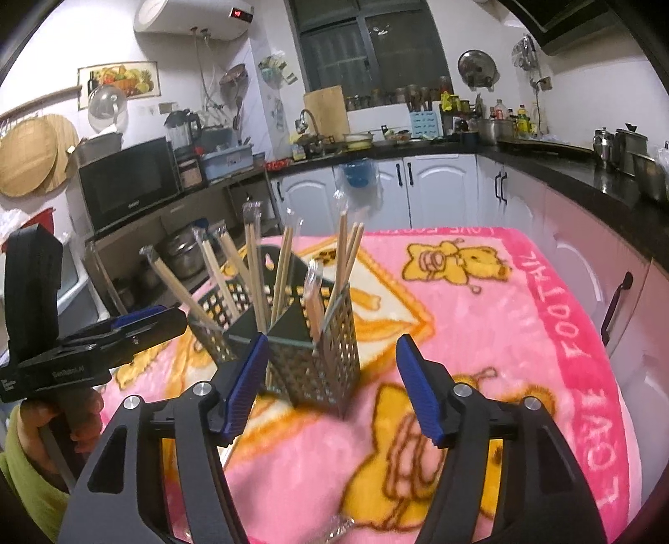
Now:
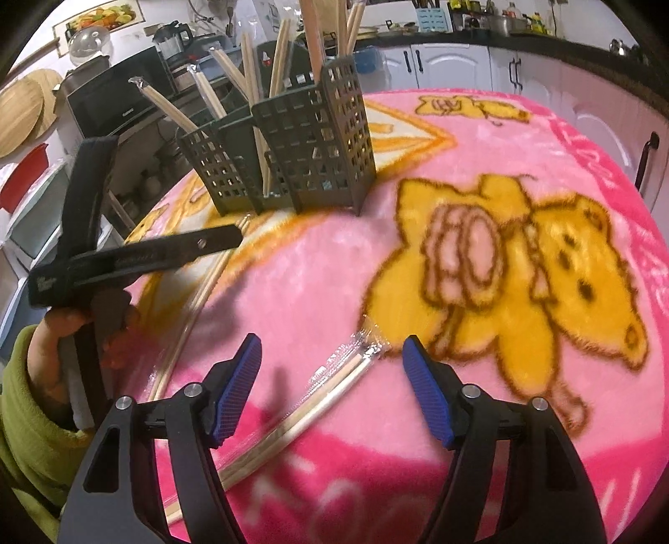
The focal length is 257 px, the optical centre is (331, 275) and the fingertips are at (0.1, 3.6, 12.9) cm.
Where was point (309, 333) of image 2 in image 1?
[306, 511]
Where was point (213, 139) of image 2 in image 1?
[223, 342]
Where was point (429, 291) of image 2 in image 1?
[388, 488]
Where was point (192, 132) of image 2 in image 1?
[205, 326]
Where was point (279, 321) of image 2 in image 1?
[284, 500]
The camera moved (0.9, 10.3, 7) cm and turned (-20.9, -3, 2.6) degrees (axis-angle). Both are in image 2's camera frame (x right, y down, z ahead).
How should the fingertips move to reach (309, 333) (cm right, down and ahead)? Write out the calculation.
Same point in image 1: (306, 511)
Lens distortion: too large to triangulate
Estimated depth ≈ 14.4 cm
Right of the camera = (x - centre x) × depth / focal length = (309 - 331) × 14.4 / 257 = -1.2 cm
Down from the camera = (y - centre y) × depth / focal length = (333 - 275) × 14.4 / 257 = 3.2 cm
Offset = (right, down, depth) - fingertips = (-1.2, 3.2, 14.4) - (0.1, 3.6, 12.9) = (-1.3, -0.4, 1.5) cm
Would the fingertips close on that exact spot? no
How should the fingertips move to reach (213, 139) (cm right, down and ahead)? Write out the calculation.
Same point in image 1: (223, 342)
Lens distortion: too large to triangulate
Estimated depth ≈ 19.1 cm
Right of the camera ≈ -10.7 cm
Down from the camera ≈ -12.2 cm
Offset = (right, down, depth) - fingertips = (-10.7, -12.2, 19.1) - (0.1, 3.6, 12.9) = (-10.8, -15.8, 6.2) cm
Would the fingertips close on that exact spot? no
